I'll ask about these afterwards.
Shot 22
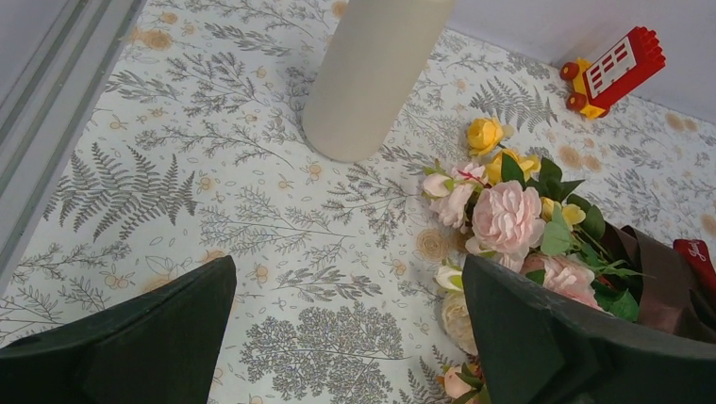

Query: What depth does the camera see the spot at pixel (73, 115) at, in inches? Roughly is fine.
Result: Somewhere near 16 inches.
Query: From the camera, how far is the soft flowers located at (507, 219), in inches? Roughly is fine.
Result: 15 inches, roughly.
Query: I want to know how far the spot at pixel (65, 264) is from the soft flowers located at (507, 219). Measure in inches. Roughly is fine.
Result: Approximately 16 inches.
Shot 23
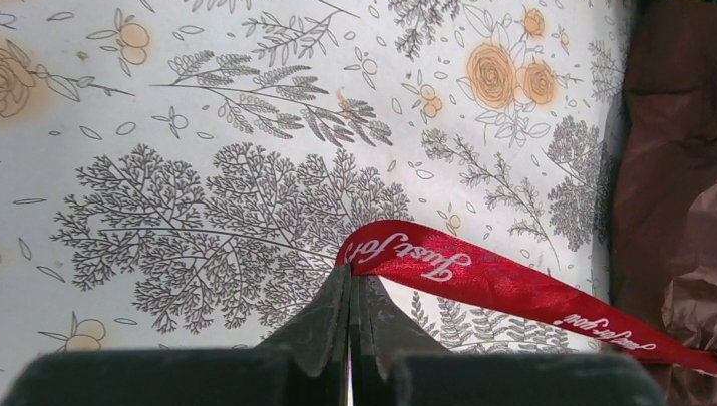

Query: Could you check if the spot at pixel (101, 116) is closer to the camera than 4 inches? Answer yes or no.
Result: no
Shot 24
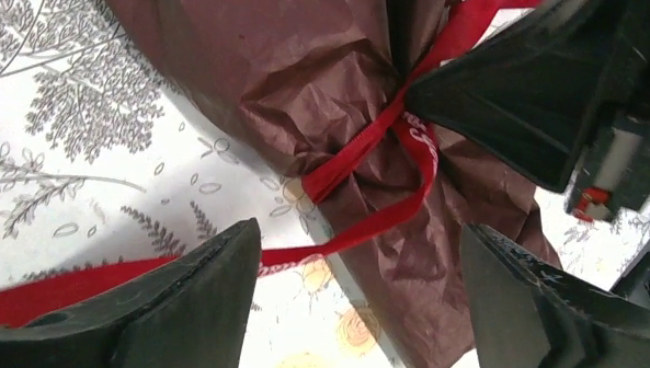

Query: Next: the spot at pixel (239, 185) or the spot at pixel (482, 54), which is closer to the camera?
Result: The spot at pixel (482, 54) is closest.
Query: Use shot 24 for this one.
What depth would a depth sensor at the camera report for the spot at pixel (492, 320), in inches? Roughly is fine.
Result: The spot at pixel (492, 320) sits about 4 inches away.
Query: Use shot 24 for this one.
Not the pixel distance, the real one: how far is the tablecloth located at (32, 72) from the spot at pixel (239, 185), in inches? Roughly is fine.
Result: It comes to 4 inches.
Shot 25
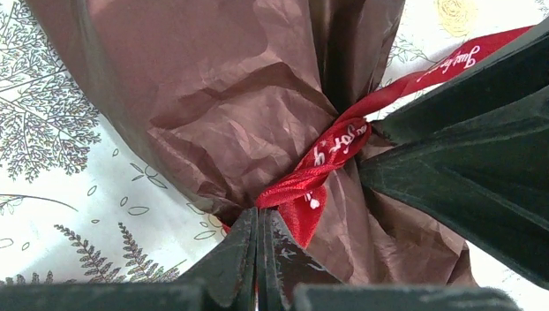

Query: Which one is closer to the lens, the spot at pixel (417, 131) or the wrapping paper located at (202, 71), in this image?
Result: The wrapping paper located at (202, 71).
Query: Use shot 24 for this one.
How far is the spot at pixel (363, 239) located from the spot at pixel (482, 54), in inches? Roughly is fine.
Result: About 4 inches apart.
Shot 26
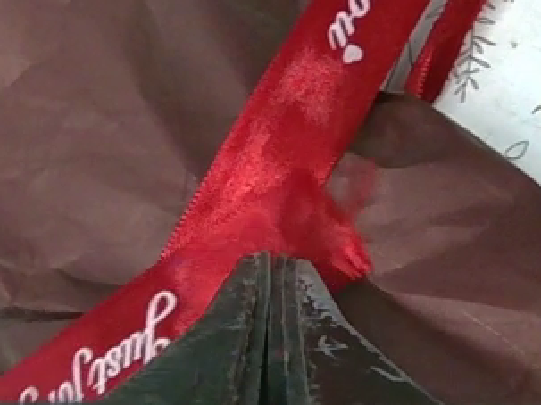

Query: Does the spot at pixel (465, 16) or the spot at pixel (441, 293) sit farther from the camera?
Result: The farther one is the spot at pixel (465, 16).
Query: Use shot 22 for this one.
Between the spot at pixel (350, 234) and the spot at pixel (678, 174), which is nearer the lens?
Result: Closer: the spot at pixel (350, 234)
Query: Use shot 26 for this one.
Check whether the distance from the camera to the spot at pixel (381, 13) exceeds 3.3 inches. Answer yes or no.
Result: yes
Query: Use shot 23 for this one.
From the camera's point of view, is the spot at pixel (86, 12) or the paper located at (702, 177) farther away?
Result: That's the paper located at (702, 177).
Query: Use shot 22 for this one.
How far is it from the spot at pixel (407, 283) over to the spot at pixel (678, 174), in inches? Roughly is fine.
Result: My estimate is 21 inches.
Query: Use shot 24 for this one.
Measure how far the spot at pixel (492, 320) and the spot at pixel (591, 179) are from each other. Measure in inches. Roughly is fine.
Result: It comes to 3 inches.
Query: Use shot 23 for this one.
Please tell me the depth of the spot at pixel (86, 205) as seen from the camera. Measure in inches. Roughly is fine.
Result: Somewhere near 6 inches.
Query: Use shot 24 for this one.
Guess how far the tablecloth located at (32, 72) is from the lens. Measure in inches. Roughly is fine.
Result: Approximately 8 inches.
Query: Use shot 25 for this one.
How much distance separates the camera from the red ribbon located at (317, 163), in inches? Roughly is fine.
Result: 6 inches.
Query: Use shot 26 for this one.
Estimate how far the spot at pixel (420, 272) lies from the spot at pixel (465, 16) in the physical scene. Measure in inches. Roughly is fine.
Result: My estimate is 3 inches.
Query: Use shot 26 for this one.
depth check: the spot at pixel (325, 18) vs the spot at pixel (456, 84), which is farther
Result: The farther one is the spot at pixel (456, 84).
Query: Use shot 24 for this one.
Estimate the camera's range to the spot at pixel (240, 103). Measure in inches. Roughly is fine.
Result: The depth is 7 inches.
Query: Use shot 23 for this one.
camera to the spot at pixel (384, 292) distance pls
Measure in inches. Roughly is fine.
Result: 4 inches or so.
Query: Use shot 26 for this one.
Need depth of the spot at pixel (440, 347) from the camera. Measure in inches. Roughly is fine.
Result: That's 6 inches.
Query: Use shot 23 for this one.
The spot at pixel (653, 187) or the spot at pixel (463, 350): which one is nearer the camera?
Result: The spot at pixel (463, 350) is closer to the camera.
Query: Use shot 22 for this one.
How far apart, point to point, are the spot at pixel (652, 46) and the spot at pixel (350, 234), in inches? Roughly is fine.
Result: Best guess: 19 inches.
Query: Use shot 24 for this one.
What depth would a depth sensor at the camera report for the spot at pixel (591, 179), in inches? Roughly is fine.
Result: It's about 6 inches away.
